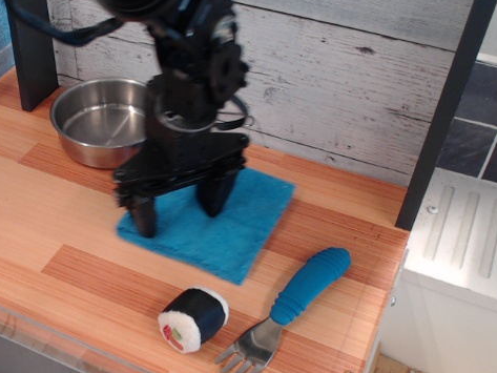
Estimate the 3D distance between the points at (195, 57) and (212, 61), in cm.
2.0
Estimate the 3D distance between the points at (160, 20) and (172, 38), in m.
0.01
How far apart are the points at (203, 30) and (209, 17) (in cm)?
0.7
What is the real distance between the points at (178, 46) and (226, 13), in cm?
3.0
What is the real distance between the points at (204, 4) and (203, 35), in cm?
1.7
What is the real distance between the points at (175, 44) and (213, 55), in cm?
2.7
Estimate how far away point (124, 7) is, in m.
0.27
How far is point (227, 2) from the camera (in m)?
0.32
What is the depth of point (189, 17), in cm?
30.4
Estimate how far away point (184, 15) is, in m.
0.30
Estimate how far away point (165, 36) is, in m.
0.31
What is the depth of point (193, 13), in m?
0.30
